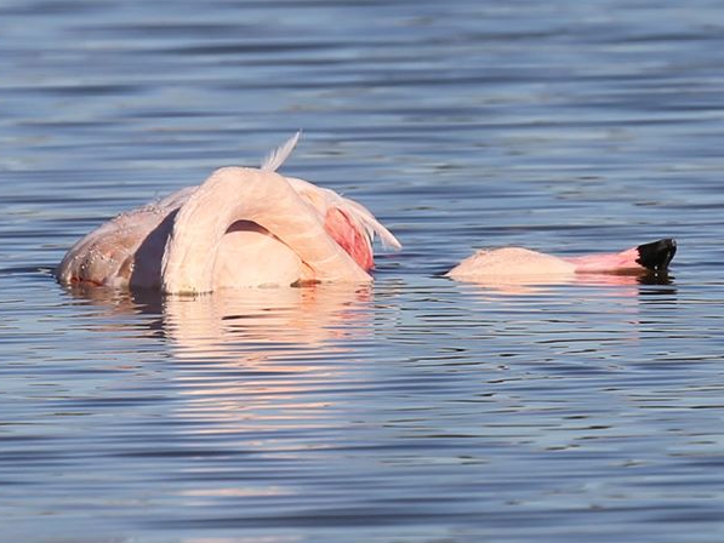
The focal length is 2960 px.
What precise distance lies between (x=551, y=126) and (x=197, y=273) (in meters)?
5.34

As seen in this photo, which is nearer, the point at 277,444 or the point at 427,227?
the point at 277,444

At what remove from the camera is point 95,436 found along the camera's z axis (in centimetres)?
940

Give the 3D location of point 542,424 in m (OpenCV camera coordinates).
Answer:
(0.58, 0.49, 9.44)

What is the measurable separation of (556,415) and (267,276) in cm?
335

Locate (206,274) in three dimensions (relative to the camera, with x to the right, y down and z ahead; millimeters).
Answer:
(-651, 13, 12401)

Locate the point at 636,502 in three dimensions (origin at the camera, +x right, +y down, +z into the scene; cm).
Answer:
(78, 65, 838)

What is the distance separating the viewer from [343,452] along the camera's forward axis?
903cm

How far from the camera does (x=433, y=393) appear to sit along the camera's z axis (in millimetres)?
10051

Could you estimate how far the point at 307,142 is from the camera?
1721 centimetres

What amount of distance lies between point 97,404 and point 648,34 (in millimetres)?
11827

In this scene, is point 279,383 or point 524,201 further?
point 524,201

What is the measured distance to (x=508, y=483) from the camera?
865 cm

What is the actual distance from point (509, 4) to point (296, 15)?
66.4 inches

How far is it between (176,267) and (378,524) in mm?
4289

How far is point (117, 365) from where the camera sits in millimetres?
10759

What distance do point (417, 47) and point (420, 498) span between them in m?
12.7

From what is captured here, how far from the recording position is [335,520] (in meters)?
8.24

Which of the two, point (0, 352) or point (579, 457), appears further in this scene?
point (0, 352)

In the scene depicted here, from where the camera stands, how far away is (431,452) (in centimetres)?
906

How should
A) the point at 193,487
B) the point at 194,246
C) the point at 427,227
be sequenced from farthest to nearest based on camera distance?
the point at 427,227
the point at 194,246
the point at 193,487

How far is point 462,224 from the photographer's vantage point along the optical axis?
14.5 meters

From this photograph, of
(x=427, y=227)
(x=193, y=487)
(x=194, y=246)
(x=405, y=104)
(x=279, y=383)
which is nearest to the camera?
(x=193, y=487)
